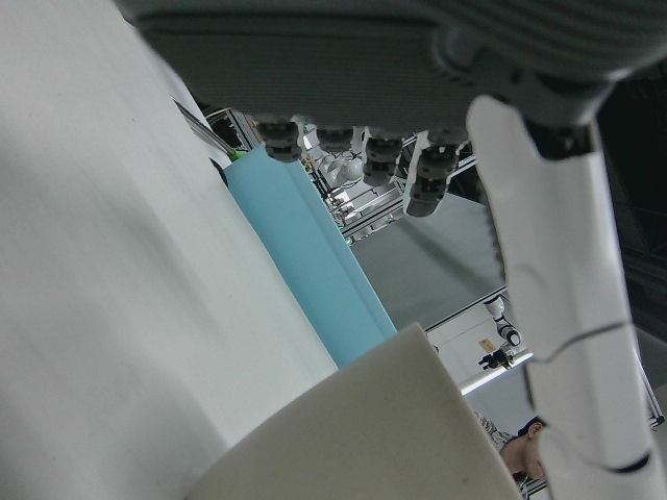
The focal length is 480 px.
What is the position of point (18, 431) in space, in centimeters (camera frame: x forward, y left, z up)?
(12.9, 8.5, -4.9)

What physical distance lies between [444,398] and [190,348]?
0.149 metres

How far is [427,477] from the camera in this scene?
0.140 metres

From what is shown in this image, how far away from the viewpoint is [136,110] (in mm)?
377

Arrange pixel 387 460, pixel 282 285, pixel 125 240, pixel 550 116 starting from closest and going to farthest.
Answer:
pixel 550 116
pixel 387 460
pixel 125 240
pixel 282 285

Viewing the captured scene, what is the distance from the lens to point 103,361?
178 mm

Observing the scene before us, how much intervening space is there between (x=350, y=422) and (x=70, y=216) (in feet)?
0.488

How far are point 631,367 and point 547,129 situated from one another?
43 mm

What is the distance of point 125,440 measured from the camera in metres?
0.167

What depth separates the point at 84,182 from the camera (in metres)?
0.238

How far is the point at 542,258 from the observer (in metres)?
0.078

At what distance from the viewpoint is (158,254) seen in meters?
0.275

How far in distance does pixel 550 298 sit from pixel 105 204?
22.8 cm

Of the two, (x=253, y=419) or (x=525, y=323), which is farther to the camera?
(x=253, y=419)

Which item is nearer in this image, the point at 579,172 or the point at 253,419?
the point at 579,172

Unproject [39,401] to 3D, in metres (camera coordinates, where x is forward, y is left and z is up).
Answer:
(0.141, 0.087, -0.045)

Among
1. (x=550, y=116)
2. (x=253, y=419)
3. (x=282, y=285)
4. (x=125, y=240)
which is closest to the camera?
(x=550, y=116)

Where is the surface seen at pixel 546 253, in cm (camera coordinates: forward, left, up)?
(7.7, -3.4, -0.1)

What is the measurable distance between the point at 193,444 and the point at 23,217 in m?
0.113

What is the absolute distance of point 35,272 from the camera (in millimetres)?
169

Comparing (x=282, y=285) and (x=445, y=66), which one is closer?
(x=445, y=66)

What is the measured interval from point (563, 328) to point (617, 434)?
0.022m

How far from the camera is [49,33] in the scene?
0.294 metres
